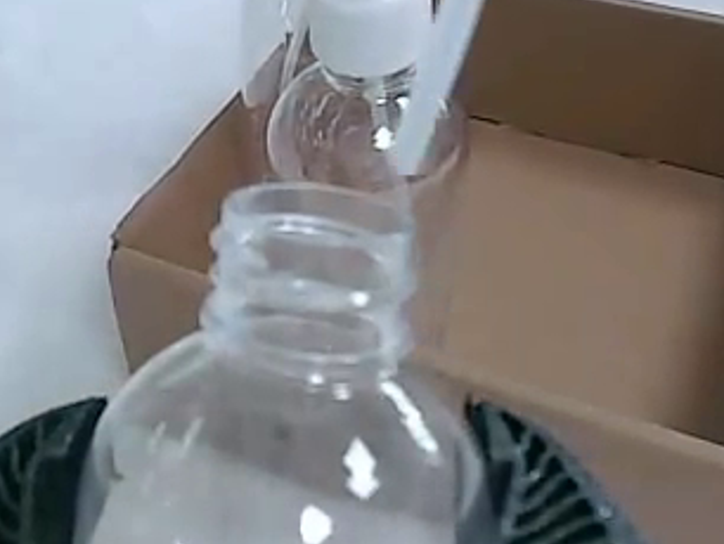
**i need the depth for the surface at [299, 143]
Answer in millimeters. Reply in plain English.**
Estimated at 222 millimeters.

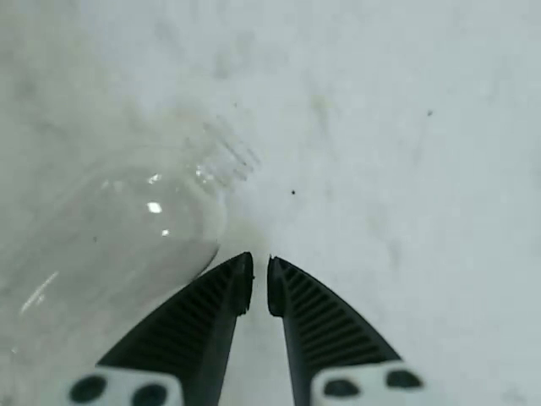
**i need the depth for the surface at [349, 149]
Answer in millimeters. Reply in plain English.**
Estimated at 131 millimeters.

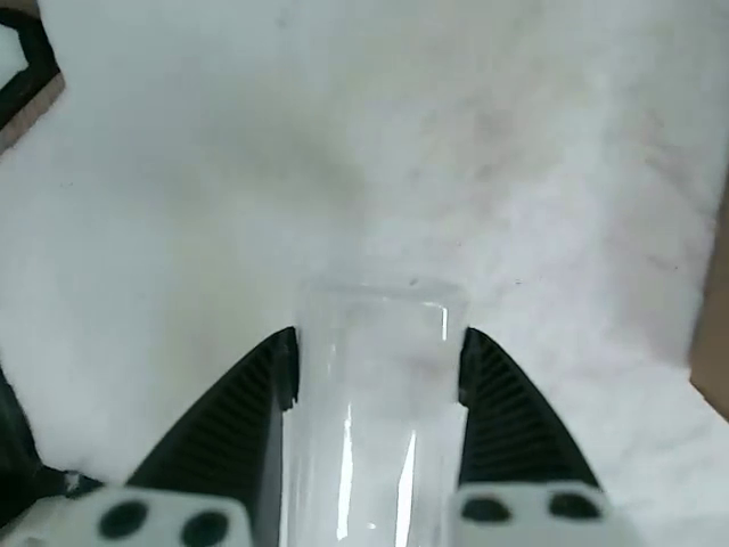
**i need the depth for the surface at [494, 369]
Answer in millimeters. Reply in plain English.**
Estimated at 121 millimeters.

